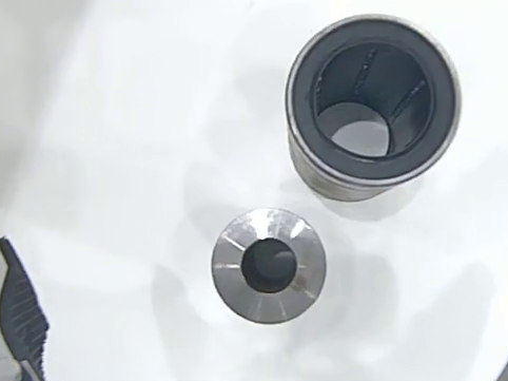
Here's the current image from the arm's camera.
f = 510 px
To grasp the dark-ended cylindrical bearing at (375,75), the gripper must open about 0.05 m.
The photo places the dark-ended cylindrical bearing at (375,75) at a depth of 0.18 m.
